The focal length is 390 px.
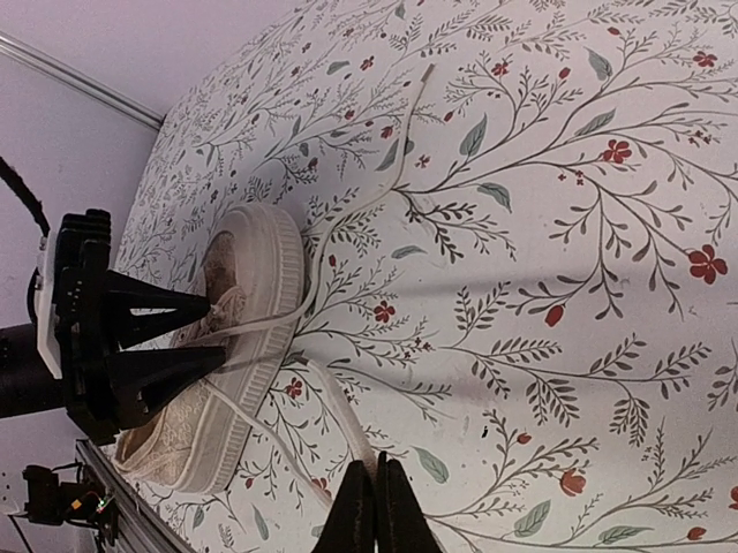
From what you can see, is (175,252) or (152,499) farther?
(175,252)

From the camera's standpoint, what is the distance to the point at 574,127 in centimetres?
19.1

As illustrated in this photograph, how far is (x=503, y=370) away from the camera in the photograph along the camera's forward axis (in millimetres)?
182

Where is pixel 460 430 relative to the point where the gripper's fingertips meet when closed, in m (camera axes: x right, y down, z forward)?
(0.044, 0.027, 0.092)

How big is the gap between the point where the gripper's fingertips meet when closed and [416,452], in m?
0.114

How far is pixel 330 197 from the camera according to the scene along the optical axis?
0.300m

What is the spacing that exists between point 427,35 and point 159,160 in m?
0.586

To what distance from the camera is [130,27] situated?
521mm

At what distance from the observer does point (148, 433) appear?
253mm

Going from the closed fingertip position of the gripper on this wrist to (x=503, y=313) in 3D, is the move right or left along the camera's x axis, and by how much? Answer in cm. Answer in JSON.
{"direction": "right", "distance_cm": 6.6}

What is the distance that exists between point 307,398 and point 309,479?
5.6cm

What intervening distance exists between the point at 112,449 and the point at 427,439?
0.525 metres

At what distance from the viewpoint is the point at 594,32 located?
0.195 metres

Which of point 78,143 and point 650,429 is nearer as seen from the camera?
point 650,429

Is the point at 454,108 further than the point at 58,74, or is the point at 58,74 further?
the point at 58,74

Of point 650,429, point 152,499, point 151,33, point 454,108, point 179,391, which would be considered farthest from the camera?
point 151,33

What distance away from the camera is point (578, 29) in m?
0.203

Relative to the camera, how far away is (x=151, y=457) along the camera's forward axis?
0.245 m

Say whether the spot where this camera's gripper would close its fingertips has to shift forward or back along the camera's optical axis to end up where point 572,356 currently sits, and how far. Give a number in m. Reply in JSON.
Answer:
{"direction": "forward", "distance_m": 0.069}

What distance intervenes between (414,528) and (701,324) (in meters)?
0.153

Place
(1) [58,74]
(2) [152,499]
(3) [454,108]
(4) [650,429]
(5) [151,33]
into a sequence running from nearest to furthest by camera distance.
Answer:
(4) [650,429] → (3) [454,108] → (2) [152,499] → (5) [151,33] → (1) [58,74]

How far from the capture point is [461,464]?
178 millimetres

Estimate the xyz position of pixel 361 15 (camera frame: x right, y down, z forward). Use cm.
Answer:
(-1.0, -28.5, 36.9)

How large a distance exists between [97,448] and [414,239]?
65.3 cm

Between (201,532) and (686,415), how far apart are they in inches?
14.91

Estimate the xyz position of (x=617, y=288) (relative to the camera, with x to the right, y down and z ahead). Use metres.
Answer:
(0.114, 0.007, 0.158)

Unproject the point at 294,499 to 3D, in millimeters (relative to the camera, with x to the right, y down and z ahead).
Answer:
(-52, 154, 235)
